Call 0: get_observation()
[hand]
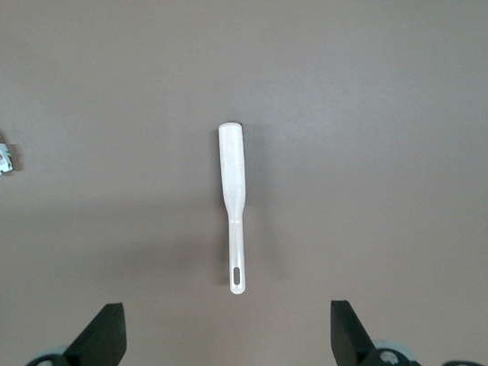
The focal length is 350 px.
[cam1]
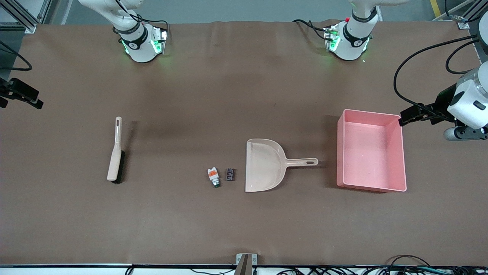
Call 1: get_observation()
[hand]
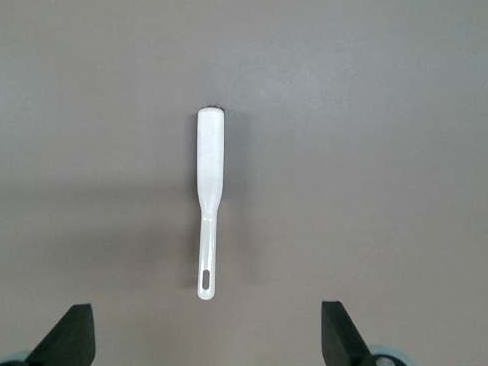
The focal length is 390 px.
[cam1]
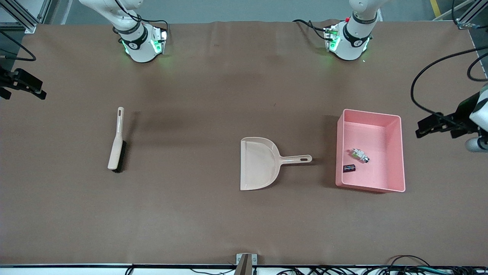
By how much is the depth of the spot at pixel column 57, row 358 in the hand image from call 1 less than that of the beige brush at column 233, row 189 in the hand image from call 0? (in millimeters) 452 mm
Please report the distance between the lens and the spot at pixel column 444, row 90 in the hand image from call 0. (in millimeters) About 597 mm
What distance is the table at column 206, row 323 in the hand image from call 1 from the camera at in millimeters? About 655 mm
